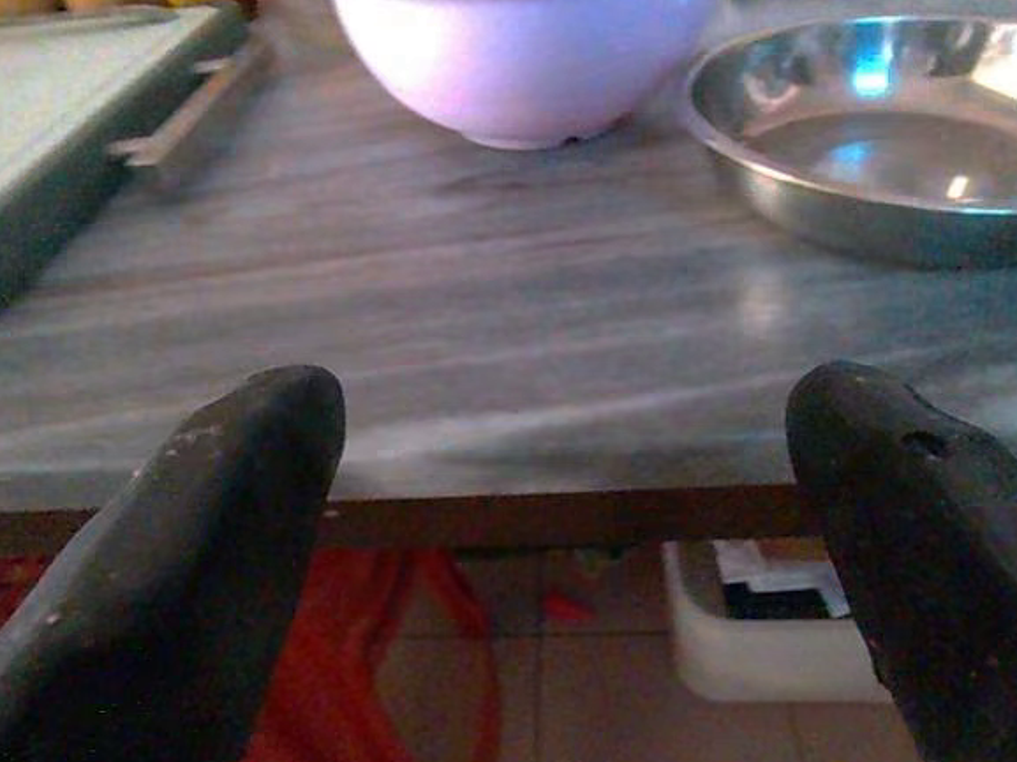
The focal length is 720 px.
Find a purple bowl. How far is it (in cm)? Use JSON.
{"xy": [519, 30], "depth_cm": 19.7}
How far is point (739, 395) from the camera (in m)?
0.16
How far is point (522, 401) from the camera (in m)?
0.16
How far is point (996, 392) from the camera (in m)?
0.15
